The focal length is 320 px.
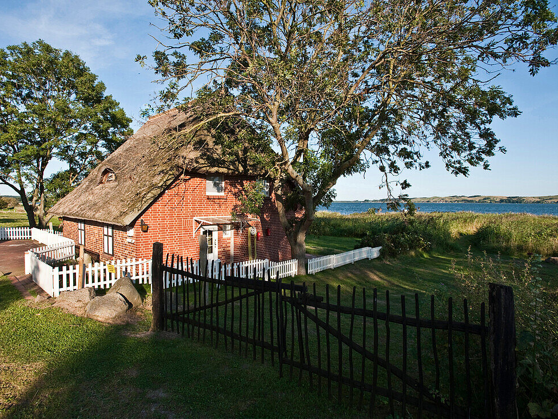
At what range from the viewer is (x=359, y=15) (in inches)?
419

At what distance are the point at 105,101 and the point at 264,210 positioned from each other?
19706mm

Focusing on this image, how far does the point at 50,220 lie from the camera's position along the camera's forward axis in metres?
24.6

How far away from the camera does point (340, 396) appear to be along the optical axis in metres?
4.29

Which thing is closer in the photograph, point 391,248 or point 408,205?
point 408,205

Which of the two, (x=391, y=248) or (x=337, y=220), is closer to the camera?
(x=391, y=248)

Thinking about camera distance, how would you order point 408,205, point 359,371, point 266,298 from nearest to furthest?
point 359,371 < point 266,298 < point 408,205

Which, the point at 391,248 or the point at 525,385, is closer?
the point at 525,385

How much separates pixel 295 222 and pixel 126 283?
27.9ft

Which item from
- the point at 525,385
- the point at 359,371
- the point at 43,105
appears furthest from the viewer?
the point at 43,105

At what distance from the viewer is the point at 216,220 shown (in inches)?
522

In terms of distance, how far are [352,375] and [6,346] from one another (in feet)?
20.9

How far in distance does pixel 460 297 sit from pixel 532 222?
980 inches

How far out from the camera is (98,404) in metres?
4.22

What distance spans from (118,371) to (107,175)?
13.2m

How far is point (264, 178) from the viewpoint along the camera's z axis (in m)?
14.2

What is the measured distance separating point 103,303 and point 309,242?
1938 centimetres

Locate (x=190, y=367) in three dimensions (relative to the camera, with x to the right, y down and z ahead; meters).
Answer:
(-1.50, 2.66, 5.28)

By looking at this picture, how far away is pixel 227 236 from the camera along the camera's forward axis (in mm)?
14279

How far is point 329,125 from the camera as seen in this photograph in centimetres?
1084

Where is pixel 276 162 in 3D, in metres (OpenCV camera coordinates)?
(-0.08, -1.69, 11.48)

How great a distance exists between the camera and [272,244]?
1650 cm

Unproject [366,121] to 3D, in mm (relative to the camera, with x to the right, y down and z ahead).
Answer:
(3367, -3379, 12311)
